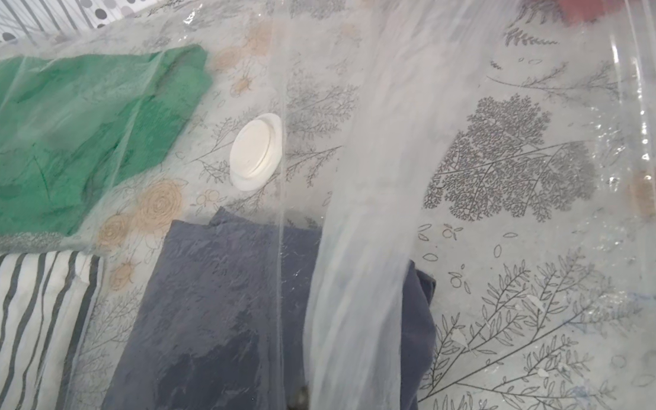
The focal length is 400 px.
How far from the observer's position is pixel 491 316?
0.761 feet

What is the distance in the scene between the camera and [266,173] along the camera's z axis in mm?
303

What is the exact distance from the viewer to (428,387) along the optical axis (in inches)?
8.91

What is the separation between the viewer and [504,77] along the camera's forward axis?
28.7 cm

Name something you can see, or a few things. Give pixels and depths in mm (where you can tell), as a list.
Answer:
- green cloth [44,143]: 337 mm
- dark blue cloth [216,339]
- vacuum bag [444,63]

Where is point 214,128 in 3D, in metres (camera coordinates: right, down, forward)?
(-0.097, -0.062, 0.333)

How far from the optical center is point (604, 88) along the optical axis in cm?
26.7

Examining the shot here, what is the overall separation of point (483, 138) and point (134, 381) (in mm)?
263

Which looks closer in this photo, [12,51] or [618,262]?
[618,262]

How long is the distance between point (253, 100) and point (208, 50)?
3.39 inches

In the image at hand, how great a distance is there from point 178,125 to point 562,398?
315 mm

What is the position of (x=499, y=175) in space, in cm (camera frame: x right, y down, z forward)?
(11.0, -1.9, 26.1)

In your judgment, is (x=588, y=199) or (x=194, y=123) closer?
(x=588, y=199)

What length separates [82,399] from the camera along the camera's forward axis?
0.27 meters

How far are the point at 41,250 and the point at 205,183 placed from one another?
0.496 feet

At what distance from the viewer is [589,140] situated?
25.7cm

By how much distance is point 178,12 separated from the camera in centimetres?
40.8

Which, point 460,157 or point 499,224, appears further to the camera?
point 460,157
